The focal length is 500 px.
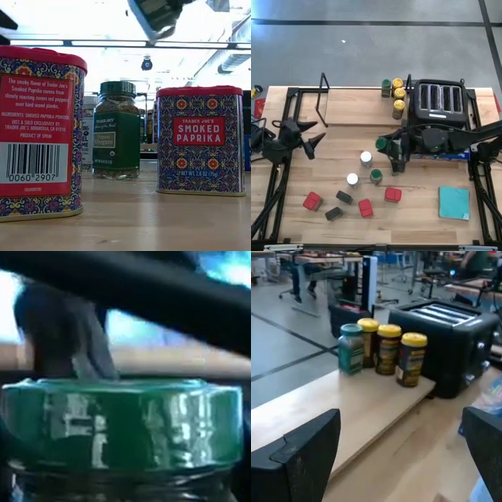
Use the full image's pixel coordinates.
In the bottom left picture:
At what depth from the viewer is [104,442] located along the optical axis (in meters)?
0.074

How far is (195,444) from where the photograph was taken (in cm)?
7.5

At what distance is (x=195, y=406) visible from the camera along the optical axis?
0.075m

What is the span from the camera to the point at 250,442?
0.292 feet

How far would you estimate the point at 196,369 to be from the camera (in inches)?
28.15

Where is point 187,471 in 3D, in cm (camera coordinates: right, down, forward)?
(0.9, 1.4, 7.5)

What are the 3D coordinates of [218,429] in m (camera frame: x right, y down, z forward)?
(0.014, 0.008, 0.077)

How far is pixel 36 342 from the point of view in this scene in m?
0.571

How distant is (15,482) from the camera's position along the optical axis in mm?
82

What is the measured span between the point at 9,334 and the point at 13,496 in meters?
0.688

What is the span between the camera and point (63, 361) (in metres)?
0.578

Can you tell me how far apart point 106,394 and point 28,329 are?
503mm

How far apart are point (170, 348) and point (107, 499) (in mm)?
697
